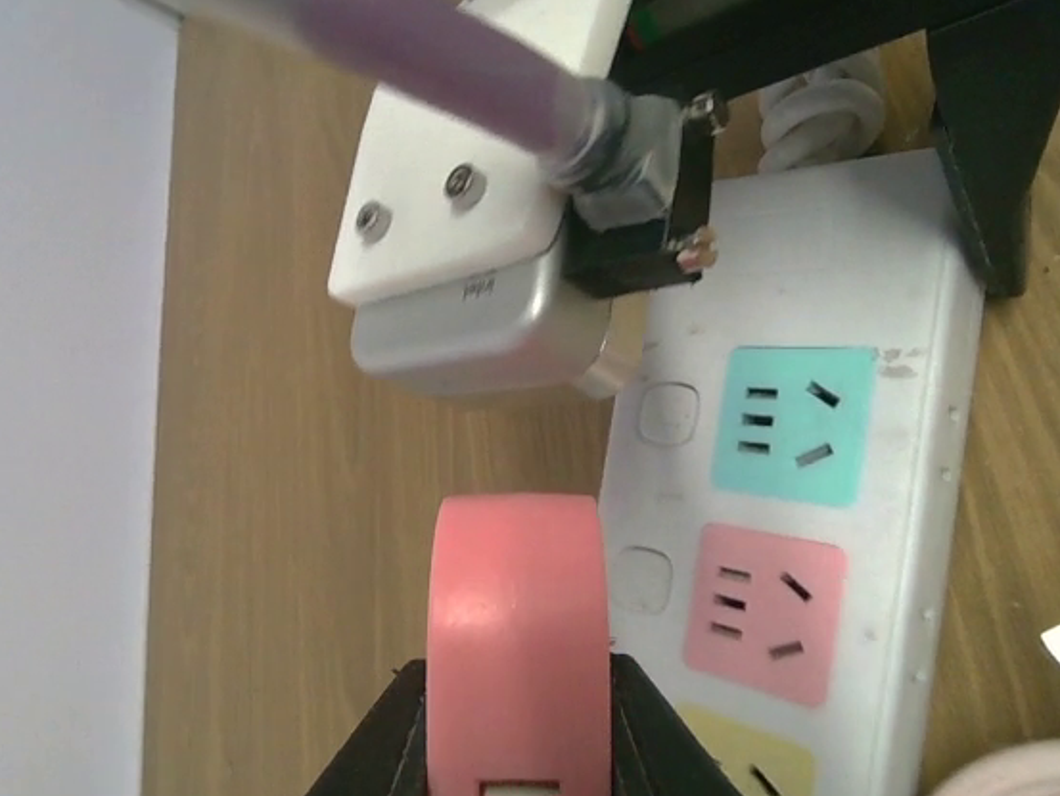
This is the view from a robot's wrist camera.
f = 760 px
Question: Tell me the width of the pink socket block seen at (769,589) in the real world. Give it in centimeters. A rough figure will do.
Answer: I'd say 3 centimeters.

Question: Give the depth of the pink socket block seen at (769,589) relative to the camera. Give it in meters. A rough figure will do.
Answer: It's roughly 0.16 meters from the lens.

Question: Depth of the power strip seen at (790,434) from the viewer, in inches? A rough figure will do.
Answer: About 7 inches.

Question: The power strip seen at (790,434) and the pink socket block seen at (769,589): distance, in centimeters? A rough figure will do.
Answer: 3 centimeters

